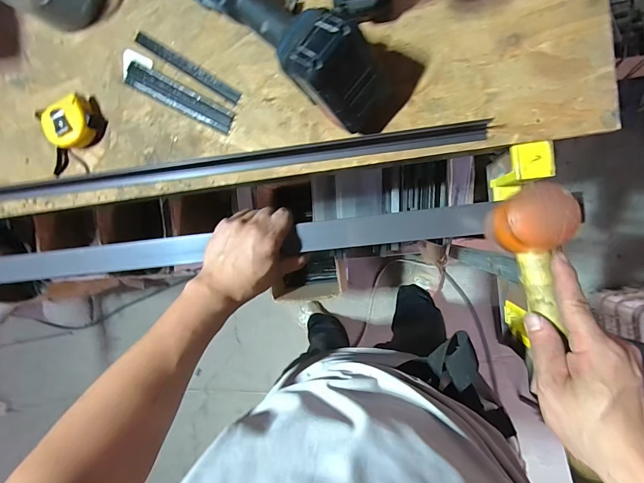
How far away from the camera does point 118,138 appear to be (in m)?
0.50

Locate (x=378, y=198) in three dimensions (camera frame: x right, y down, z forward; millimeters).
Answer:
(137, -104, 853)

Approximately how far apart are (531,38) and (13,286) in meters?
1.44

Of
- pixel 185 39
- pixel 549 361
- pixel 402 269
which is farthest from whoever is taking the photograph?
pixel 402 269

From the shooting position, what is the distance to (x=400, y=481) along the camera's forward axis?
239 mm

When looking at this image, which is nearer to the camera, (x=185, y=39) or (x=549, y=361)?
(x=549, y=361)

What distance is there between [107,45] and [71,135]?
140 mm

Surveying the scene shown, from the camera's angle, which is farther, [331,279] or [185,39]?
[331,279]

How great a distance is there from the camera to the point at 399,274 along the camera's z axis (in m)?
1.34

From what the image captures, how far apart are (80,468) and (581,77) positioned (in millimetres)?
627

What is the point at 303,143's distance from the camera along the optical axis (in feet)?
1.53

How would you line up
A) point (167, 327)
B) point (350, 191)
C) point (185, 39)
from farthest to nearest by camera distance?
point (350, 191) → point (185, 39) → point (167, 327)

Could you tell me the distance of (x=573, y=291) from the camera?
0.29m

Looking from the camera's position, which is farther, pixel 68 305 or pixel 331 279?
pixel 68 305

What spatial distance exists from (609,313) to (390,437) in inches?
48.27

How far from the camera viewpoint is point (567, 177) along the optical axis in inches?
50.66

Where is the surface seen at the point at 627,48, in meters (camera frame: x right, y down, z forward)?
(0.894, -0.566, 1.022)

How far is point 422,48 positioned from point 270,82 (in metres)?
0.20

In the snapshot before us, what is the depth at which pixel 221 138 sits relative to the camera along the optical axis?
479mm

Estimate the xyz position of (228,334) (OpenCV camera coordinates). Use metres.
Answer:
(-0.392, 0.390, 1.464)

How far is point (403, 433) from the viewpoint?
0.913ft

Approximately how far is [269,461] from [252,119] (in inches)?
15.54

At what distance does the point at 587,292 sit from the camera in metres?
1.24
